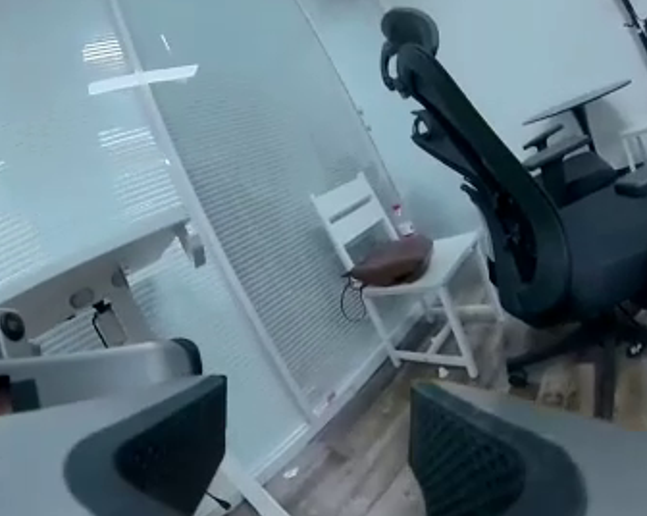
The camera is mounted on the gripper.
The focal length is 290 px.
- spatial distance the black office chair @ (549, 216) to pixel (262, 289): 0.95 m
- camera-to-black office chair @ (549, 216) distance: 0.47 m
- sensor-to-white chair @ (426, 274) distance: 1.02 m
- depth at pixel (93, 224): 0.76 m
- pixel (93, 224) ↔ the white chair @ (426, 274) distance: 1.15 m
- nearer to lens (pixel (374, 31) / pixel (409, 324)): pixel (409, 324)
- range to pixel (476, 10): 1.79 m
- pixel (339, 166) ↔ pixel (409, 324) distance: 0.96 m
